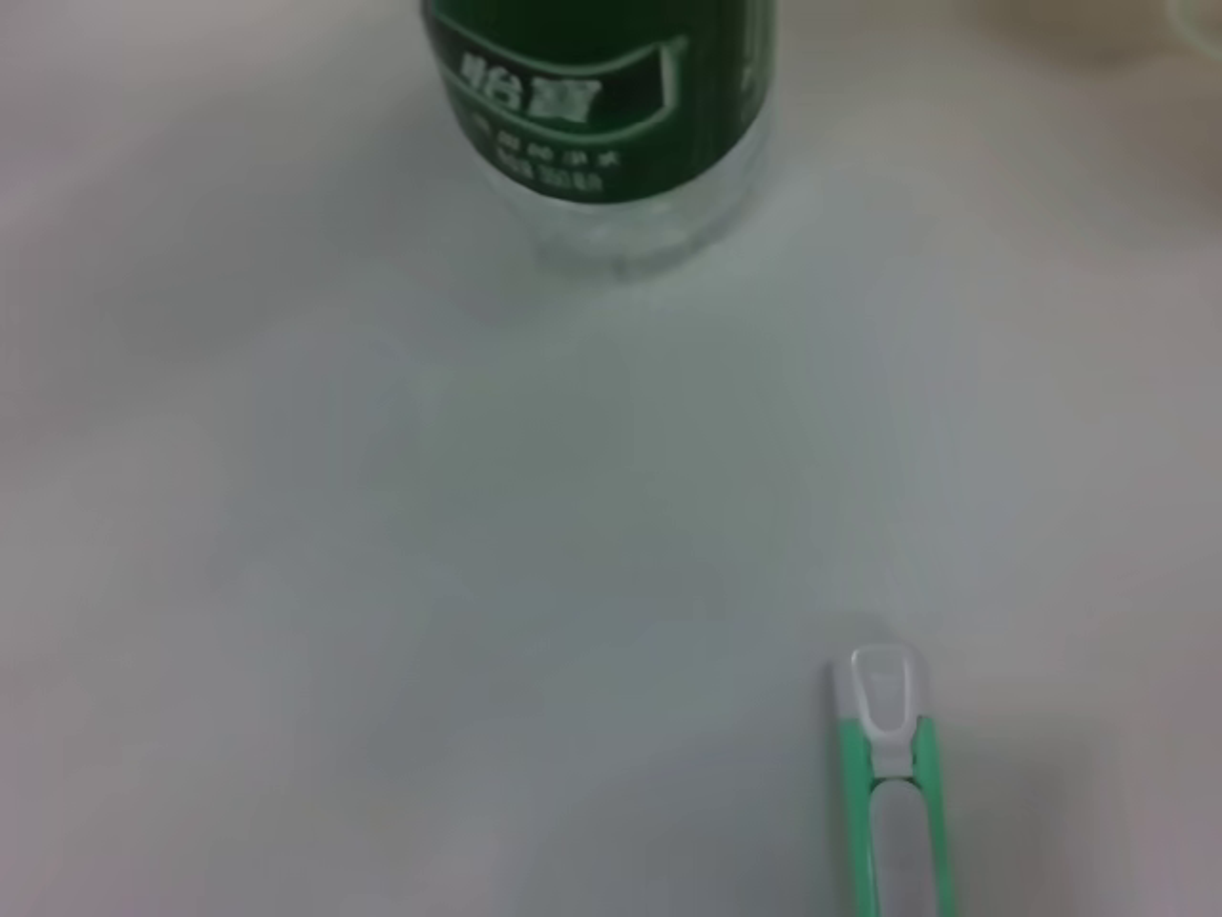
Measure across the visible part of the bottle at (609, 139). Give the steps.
Actual size: about 5.6 cm
Endpoints: (466, 139), (766, 139)
Apparent size = 766 - 466 = 300 px
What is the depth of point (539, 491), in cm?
21.9
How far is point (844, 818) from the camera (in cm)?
19.6
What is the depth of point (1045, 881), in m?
0.191
